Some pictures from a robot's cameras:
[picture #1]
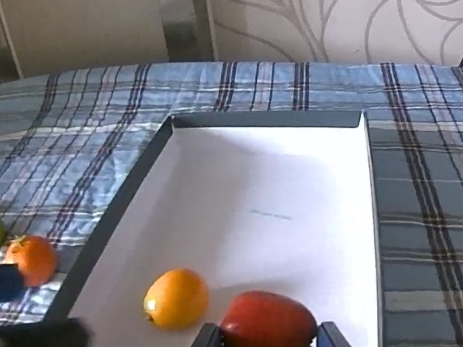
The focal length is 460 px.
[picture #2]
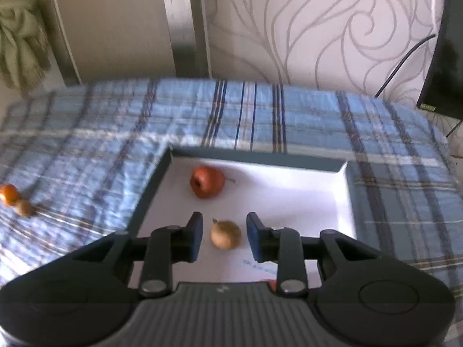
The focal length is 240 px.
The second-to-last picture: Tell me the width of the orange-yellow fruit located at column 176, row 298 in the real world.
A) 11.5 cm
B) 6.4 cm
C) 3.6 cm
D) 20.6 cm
C
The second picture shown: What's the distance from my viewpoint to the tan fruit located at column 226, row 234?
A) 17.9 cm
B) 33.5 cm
A
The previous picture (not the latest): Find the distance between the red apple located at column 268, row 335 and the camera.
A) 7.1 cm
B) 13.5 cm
B
